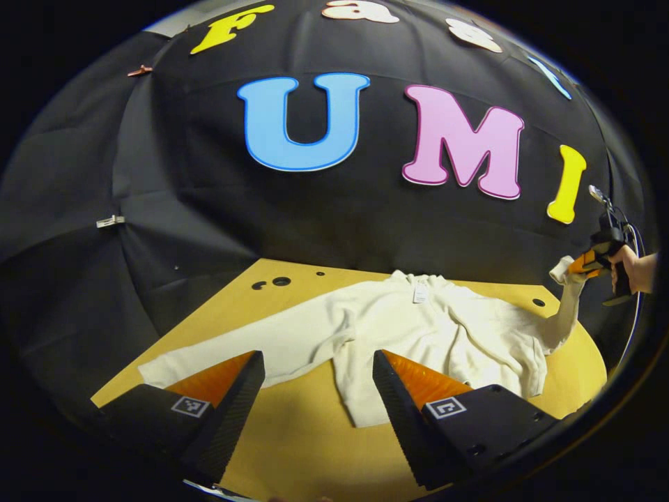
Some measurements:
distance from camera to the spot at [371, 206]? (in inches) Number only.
23.0
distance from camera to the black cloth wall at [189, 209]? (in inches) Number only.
24.8
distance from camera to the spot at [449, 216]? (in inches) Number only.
22.1
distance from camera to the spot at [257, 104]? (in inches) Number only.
17.9
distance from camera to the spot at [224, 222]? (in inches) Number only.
26.2
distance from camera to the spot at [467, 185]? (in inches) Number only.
20.1
